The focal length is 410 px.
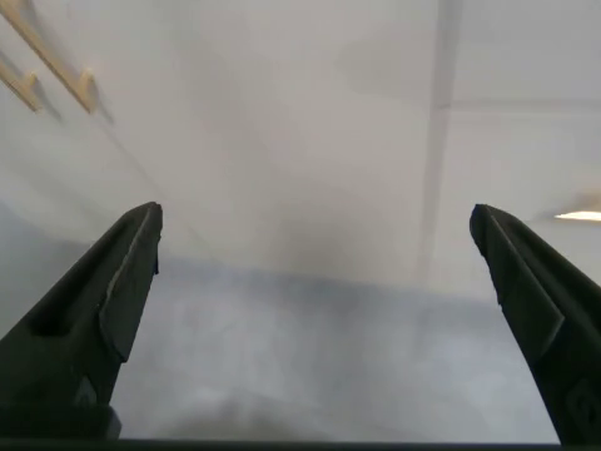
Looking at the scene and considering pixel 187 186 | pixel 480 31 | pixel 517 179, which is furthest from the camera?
pixel 187 186

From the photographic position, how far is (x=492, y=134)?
392mm

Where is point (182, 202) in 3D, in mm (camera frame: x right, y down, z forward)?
(-191, -37, 657)

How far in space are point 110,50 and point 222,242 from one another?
412 millimetres

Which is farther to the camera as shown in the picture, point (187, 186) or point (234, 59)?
point (187, 186)

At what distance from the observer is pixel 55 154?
61.2 cm

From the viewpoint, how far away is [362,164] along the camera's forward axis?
0.479 m

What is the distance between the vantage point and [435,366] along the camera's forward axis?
79.4cm

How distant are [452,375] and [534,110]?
22.57 inches

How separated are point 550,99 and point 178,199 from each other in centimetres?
51.3

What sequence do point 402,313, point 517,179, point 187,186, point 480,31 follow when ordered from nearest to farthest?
point 480,31
point 517,179
point 187,186
point 402,313

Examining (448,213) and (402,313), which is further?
(402,313)

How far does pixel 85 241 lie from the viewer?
3.006 feet

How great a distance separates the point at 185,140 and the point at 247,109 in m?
0.115

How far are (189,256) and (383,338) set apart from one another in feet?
1.430

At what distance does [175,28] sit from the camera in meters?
0.366

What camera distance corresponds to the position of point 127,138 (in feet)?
1.760

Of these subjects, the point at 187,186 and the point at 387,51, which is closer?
the point at 387,51

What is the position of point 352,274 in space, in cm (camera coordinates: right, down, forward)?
(9.3, 8.9, 74.4)

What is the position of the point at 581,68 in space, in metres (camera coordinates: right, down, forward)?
(0.213, -0.120, 0.316)

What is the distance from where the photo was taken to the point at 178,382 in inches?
34.77

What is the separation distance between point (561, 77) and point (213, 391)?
80.6 cm

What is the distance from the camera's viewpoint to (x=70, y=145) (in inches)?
22.88
